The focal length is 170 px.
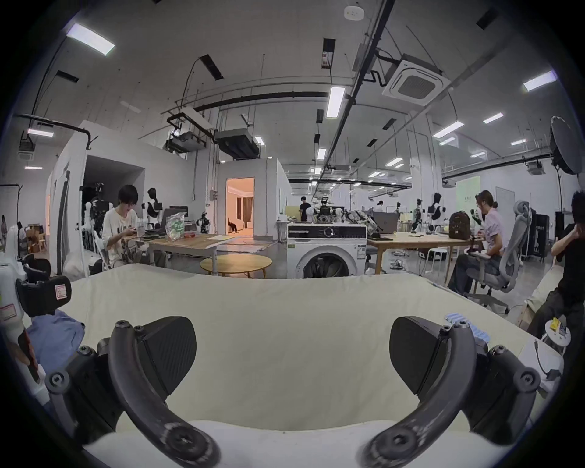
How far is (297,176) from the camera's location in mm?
7994

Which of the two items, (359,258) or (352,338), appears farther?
(359,258)

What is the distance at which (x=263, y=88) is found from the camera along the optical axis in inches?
156.73

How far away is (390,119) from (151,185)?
8.94 metres

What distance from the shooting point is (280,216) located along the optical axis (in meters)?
6.53

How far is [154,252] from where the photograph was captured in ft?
4.49

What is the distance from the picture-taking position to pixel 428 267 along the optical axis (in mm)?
2635

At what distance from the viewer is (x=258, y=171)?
6.03 meters

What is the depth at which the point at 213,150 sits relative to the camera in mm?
5541

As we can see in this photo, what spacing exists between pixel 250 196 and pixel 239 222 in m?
1.18

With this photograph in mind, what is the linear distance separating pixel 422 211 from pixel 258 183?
18.029ft

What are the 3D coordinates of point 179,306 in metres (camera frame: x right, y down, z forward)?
(-0.426, 0.271, 0.526)

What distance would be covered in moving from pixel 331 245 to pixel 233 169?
6.01 meters

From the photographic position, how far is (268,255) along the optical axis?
13.386 feet

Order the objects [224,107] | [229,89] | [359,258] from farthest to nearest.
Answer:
[224,107], [229,89], [359,258]

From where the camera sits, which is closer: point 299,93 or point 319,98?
point 299,93

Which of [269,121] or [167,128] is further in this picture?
[269,121]

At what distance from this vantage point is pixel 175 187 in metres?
4.74

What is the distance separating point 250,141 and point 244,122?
2.18 meters

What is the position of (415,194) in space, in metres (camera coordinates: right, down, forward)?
(4.502, -1.456, 5.213)

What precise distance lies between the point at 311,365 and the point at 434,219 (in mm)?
4333

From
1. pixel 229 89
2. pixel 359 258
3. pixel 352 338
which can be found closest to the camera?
pixel 352 338

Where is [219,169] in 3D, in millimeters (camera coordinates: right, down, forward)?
(-2813, -2518, 6036)
